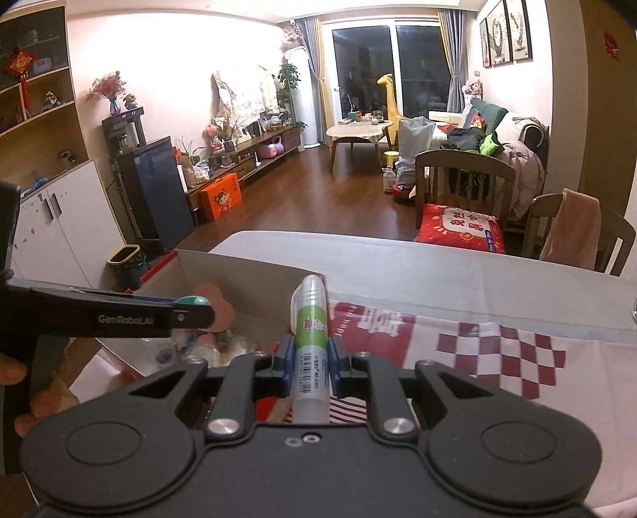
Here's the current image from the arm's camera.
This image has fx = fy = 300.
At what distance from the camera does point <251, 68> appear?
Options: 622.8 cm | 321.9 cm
321.9 cm
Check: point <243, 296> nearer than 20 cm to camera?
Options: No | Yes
No
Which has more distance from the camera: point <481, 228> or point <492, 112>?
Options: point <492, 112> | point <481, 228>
point <492, 112>
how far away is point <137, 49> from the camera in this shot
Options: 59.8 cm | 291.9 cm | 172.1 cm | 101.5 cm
172.1 cm
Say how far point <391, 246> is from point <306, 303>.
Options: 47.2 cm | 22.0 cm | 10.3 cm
47.2 cm
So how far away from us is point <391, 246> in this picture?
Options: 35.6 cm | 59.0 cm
59.0 cm
